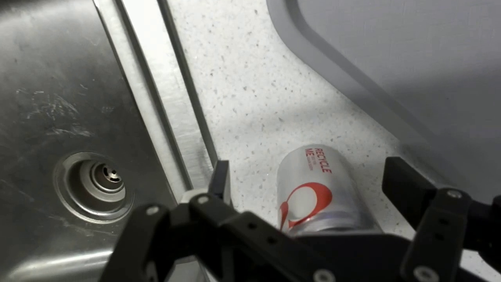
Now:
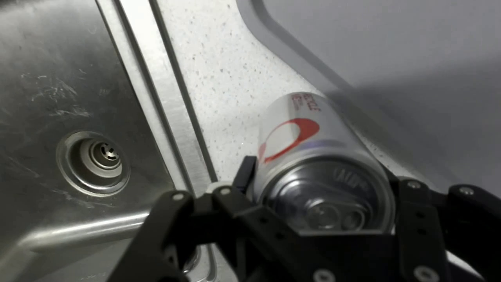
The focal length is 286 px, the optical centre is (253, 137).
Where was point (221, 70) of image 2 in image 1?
[245, 88]
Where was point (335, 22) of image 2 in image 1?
[388, 31]
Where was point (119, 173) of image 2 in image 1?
[122, 197]
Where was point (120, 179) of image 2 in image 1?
[123, 205]
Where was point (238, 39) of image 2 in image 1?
[266, 51]
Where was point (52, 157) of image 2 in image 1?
[49, 180]
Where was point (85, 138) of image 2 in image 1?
[86, 159]
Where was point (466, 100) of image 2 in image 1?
out of view
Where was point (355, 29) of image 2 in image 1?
[412, 39]
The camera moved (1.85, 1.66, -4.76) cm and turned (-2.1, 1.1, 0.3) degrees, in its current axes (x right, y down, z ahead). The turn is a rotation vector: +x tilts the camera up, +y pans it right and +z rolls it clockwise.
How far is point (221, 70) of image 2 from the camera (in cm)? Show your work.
Same point in image 1: (245, 88)
Lens distortion: small
With the camera's turn undone = (245, 88) rotated by (2.1, -1.1, -0.3) degrees = (239, 77)
Disparity in x = 239 − 221 = 18 px
Pixels from centre = 239 − 253 = -14 px
Depth = (focal length × move right − pixels from centre × move ahead) ÷ disparity = (286 × 1.85 − (-14) × (-4.76)) ÷ 18 = (529.1 − 66.64) ÷ 18 = 462.46 ÷ 18 = 25.7 cm
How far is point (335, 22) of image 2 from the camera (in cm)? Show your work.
Same point in image 1: (388, 31)
Lens distortion: small
With the camera's turn undone = (388, 31) rotated by (2.1, -1.1, -0.3) degrees = (383, 19)
Disparity in x = 383 − 335 = 48 px
Pixels from centre = 383 − 253 = 130 px
Depth = (focal length × move right − pixels from centre × move ahead) ÷ disparity = (286 × 1.85 − 130 × (-4.76)) ÷ 48 = (529.1 − (-618.8)) ÷ 48 = 1147.9 ÷ 48 = 23.9 cm
